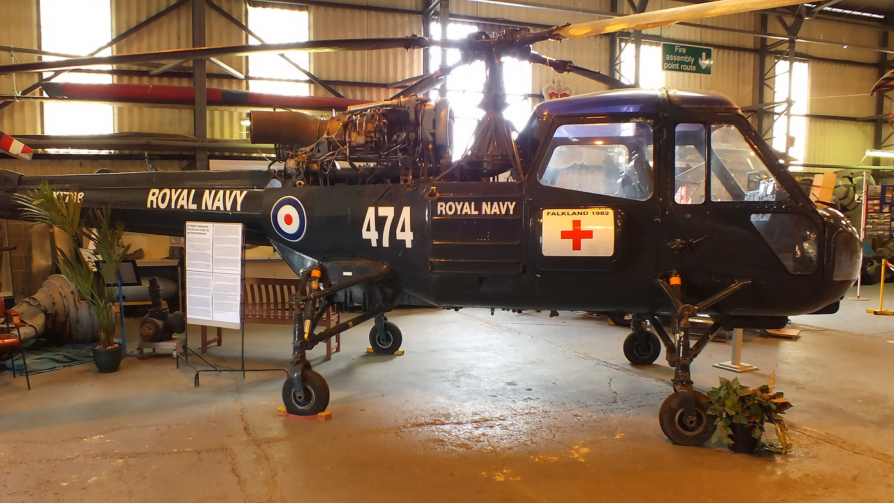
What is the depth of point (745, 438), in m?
3.852
